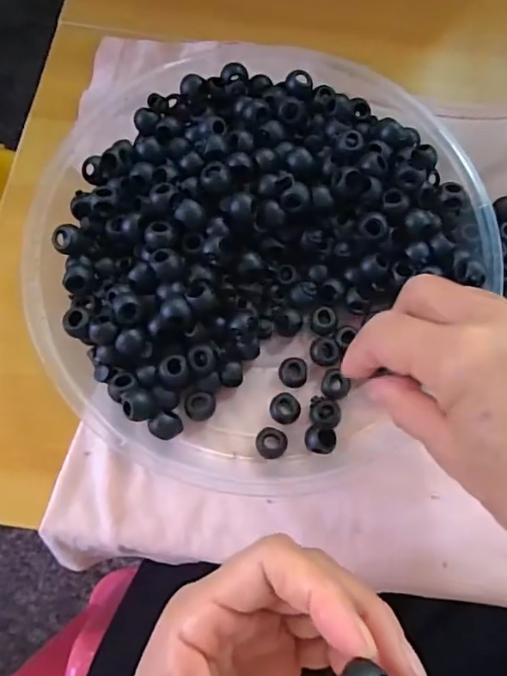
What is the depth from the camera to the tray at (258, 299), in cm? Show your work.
Edges: (21, 268), (503, 268)
Physical span across the view ≈ 25.7 cm
Apparent span = 503 − 21 = 482 px
Focal length ≈ 550 px
Depth = focal length × physical span / apparent span = 550 × 25.7 / 482 = 29.3 cm
